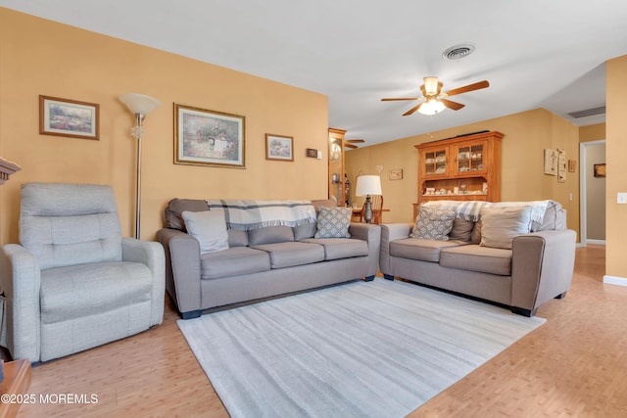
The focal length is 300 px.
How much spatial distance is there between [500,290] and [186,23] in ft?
11.3

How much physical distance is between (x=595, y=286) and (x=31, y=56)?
18.6 ft

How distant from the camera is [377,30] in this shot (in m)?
2.76

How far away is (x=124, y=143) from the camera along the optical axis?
2.88 metres

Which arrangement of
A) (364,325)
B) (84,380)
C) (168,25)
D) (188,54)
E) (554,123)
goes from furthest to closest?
(554,123)
(188,54)
(168,25)
(364,325)
(84,380)

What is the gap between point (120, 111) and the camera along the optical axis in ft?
9.37

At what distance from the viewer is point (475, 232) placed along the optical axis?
321cm

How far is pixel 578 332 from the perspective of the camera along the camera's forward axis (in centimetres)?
204

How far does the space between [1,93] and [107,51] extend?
0.88 metres

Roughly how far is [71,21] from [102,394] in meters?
2.92

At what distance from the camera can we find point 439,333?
6.60ft

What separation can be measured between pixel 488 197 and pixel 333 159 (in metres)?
2.85

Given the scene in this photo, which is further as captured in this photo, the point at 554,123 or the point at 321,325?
the point at 554,123

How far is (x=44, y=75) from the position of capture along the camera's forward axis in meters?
2.52

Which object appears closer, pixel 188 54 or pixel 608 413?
pixel 608 413

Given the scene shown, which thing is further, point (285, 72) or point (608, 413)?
point (285, 72)

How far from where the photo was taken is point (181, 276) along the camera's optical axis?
224 cm

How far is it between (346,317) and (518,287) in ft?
4.39

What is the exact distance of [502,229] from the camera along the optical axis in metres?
2.75

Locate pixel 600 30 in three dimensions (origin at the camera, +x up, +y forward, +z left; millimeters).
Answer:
(1604, 2738, -2578)

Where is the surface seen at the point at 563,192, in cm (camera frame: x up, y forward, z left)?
(30, 545, -448)

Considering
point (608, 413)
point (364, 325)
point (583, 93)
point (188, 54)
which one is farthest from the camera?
point (583, 93)

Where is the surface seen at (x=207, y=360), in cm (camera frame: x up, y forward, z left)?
(-84, 168, 59)
